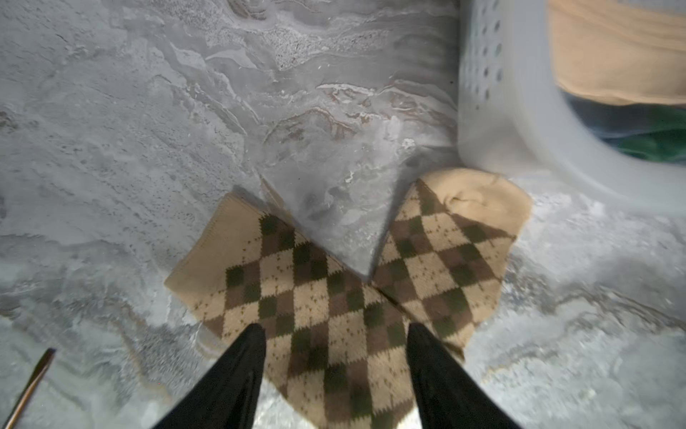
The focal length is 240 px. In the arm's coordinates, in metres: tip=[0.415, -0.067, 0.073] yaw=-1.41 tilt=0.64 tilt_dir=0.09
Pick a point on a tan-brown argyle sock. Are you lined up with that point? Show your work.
Tan-brown argyle sock: at (333, 282)
Going straight down, the gripper lands at: (334, 306)
Error right in the image ~ 0.000 m
Error up in the image ~ 0.013 m
Image right, in the arm's axes = (cos(yaw), sin(yaw)) = (cos(-1.41), sin(-1.41)) = (0.160, -0.987)
Image up, in the arm's axes = (-sin(yaw), cos(yaw)) = (0.987, 0.160)
Move = error right * image right + error up * image up = 0.000 * (0.160, -0.987) + 0.013 * (0.987, 0.160) = (0.013, 0.002) m
New position = tip + move = (0.415, -0.067) + (0.013, 0.002) = (0.428, -0.065) m
Length of the move = sqrt(0.013**2 + 0.002**2) = 0.013 m
Lined up (within 0.02 m)? 0.013 < 0.02, so yes
